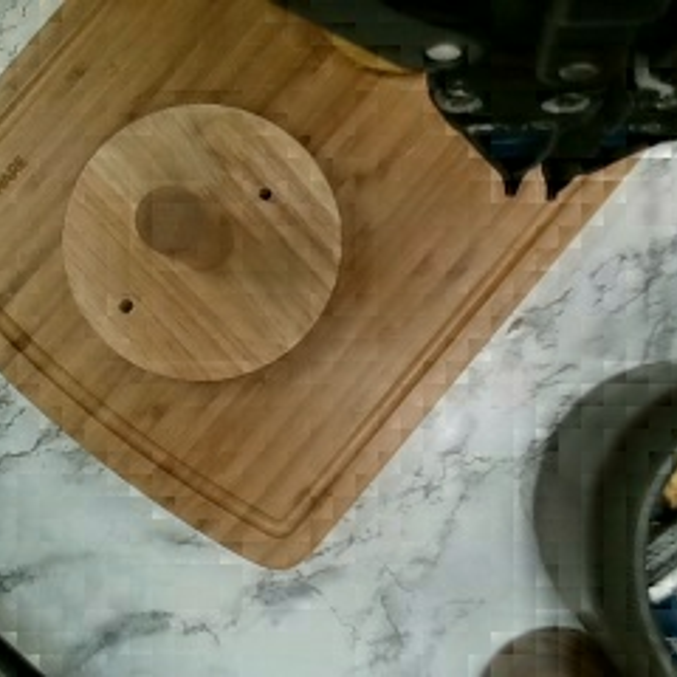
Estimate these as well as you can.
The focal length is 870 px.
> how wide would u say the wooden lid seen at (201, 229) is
14.0 cm.
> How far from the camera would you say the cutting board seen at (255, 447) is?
46.2 cm.
